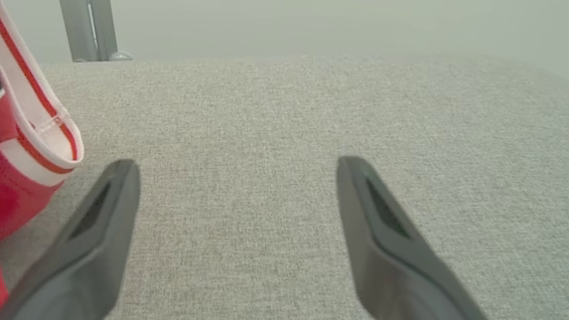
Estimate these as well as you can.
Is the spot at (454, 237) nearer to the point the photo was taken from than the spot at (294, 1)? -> yes
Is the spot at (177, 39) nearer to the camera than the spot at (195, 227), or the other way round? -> the spot at (195, 227)
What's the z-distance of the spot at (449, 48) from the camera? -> 80.5 cm
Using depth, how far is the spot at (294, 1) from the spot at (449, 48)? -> 25.8 cm
